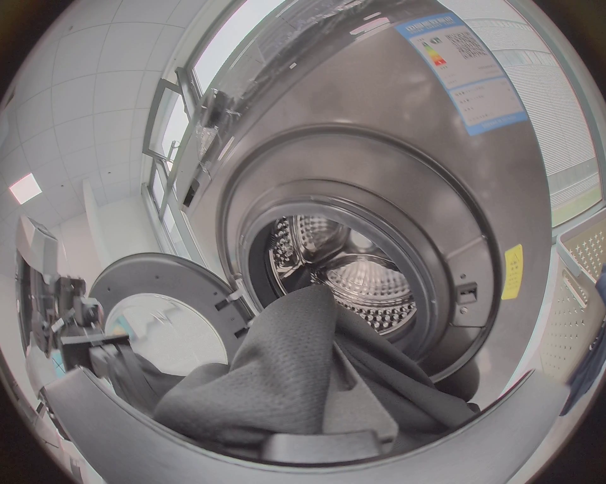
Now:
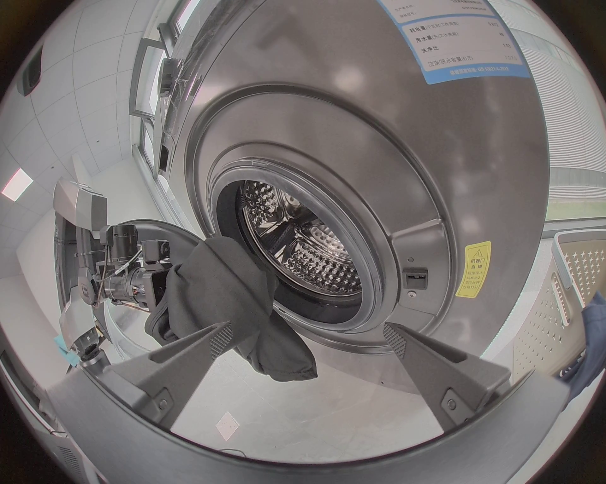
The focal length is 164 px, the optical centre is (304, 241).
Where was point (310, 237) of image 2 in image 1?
[326, 281]
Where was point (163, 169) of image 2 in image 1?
[186, 205]
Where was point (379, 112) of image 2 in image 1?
[434, 153]
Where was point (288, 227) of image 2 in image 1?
[305, 271]
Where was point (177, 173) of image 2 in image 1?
[207, 208]
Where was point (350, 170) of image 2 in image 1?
[408, 201]
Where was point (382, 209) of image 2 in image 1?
[436, 233]
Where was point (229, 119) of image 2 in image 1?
[283, 156]
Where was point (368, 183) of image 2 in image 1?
[424, 211]
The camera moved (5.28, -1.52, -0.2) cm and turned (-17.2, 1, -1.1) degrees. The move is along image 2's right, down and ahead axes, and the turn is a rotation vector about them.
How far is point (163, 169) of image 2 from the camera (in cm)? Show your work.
Match in image 1: (186, 205)
Lens distortion: too large to triangulate
Depth by eye ≈ 29.8 cm
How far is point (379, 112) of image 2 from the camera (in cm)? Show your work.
Match in image 1: (434, 153)
Lens distortion: too large to triangulate
Depth by eye ≈ 7.1 cm
